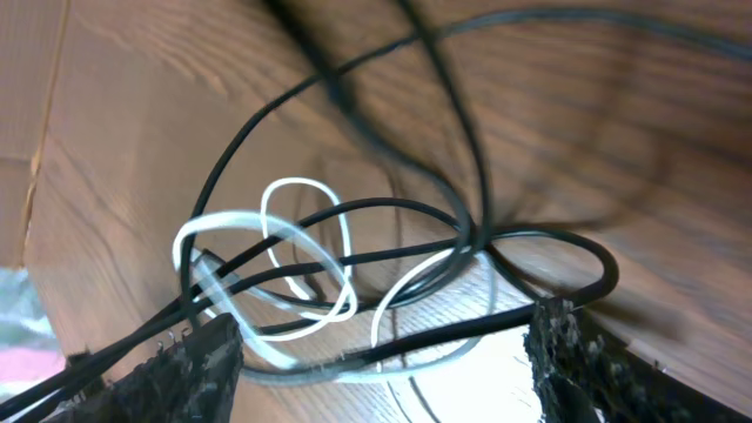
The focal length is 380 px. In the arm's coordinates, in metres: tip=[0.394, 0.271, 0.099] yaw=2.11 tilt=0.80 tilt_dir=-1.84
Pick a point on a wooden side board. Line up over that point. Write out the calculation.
Wooden side board: pixel (612, 109)
Spot straight below the gripper: (503, 305)
Offset right in the image ~ 0.050 m
Offset up in the image ~ 0.083 m
Image right, in the arm's axes = (cos(yaw), sin(yaw)) = (cos(2.11), sin(2.11)) = (-0.513, 0.858)
Image up, in the arm's axes = (-sin(yaw), cos(yaw)) = (-0.858, -0.513)
Move = offset right * image right + offset up * image up = 0.050 * (-0.513, 0.858) + 0.083 * (-0.858, -0.513) = (-0.097, 0.000) m
New position = tip + move = (0.394, 0.271) + (-0.097, 0.000) = (0.297, 0.271) m
Length of the move = sqrt((-0.097)**2 + 0.000**2) = 0.097 m
Lined up before moving (within 0.02 m)? 0.097 >= 0.02, so no
